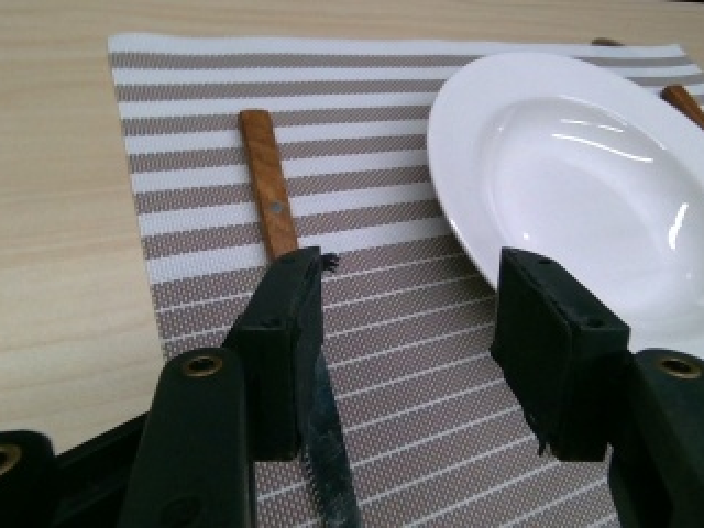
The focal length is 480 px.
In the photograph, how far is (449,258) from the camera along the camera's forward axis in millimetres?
233

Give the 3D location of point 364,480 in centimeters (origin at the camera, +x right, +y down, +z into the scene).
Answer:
(0.4, 7.9, 17.3)

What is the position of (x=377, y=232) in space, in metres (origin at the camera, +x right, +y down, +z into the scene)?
(0.012, -0.015, 0.231)

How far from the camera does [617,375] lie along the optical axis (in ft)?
0.238

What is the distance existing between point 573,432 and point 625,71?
38.3 centimetres

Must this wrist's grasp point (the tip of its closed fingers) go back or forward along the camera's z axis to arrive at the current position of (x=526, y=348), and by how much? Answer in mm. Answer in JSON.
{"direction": "back", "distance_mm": 25}

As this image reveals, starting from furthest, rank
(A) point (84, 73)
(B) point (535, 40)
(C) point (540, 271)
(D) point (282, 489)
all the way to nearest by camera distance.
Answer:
(B) point (535, 40) → (A) point (84, 73) → (D) point (282, 489) → (C) point (540, 271)

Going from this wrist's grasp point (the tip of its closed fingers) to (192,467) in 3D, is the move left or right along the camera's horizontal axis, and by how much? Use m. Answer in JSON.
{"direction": "left", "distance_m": 0.032}

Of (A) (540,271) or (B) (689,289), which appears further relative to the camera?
(B) (689,289)

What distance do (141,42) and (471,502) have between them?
273 mm

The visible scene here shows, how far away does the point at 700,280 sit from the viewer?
0.800ft

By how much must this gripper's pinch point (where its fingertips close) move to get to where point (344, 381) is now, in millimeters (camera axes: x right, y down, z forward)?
(-17, 39, 77)

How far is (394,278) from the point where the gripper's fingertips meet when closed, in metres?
0.107

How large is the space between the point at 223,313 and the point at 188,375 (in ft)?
0.415

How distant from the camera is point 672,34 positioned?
1.377ft

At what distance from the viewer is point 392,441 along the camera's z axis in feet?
0.600

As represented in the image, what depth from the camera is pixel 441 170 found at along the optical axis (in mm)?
213

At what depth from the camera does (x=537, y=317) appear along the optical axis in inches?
3.27

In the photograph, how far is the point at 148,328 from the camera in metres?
0.184

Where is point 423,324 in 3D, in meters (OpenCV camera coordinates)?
(0.032, 0.027, 0.211)

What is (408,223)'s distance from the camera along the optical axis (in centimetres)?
23.8

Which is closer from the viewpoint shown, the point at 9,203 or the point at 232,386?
the point at 232,386

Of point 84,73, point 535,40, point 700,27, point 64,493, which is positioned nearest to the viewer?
point 64,493

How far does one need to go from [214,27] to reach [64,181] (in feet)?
0.432

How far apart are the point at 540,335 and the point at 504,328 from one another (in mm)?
15

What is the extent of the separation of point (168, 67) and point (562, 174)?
0.224 metres

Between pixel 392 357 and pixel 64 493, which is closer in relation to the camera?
pixel 64 493
